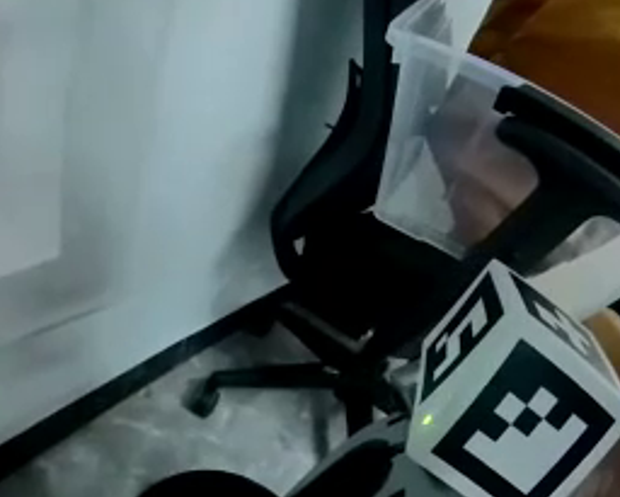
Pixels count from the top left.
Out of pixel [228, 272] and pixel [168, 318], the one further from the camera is pixel [228, 272].
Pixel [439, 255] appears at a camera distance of 24.6 in.
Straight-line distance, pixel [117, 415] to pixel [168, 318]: 8.8 in.
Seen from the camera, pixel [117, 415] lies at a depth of 22.8 in.
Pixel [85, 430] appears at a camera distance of 20.4 in.
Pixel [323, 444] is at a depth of 30.7 in.
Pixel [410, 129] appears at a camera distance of 21.9 in.
